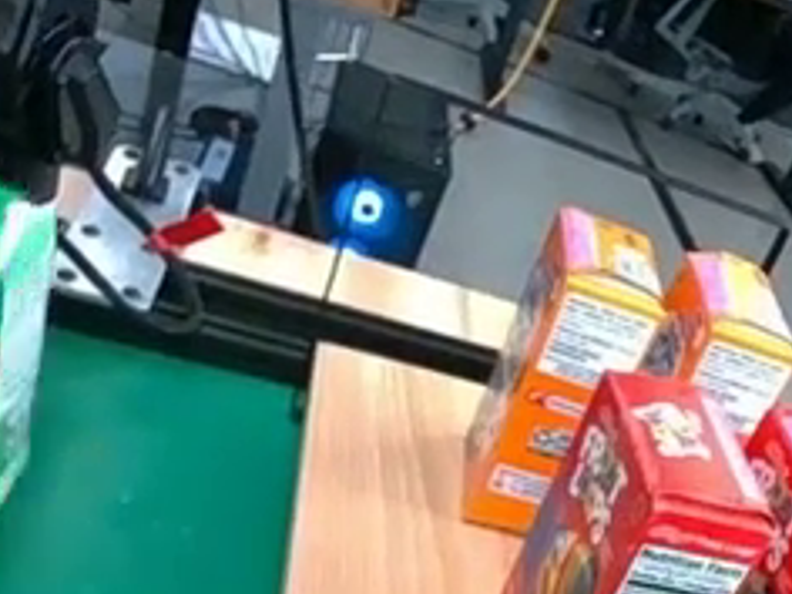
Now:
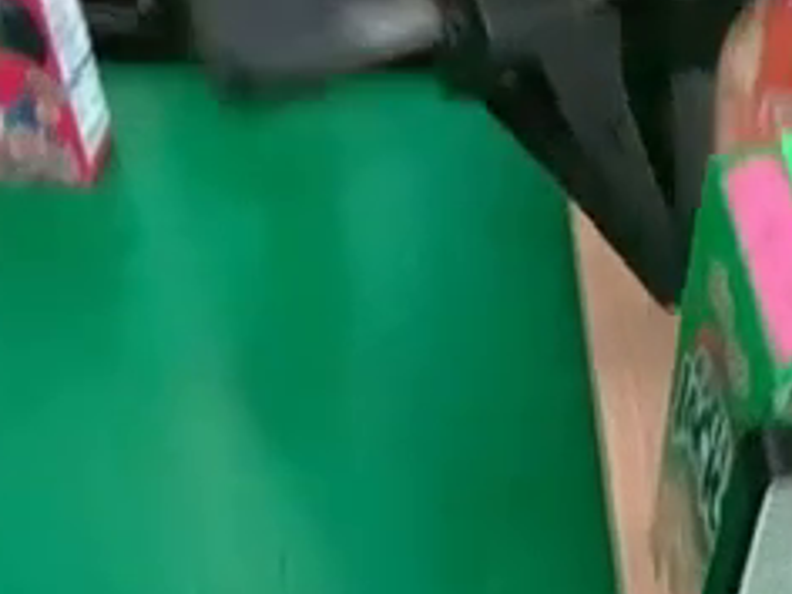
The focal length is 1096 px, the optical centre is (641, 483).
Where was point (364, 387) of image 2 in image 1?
out of view
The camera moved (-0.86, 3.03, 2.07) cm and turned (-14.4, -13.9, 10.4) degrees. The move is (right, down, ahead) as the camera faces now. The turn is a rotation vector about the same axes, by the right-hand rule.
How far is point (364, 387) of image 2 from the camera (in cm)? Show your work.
In image 1: out of view, so can't triangulate
Estimated depth ≈ 39.4 cm
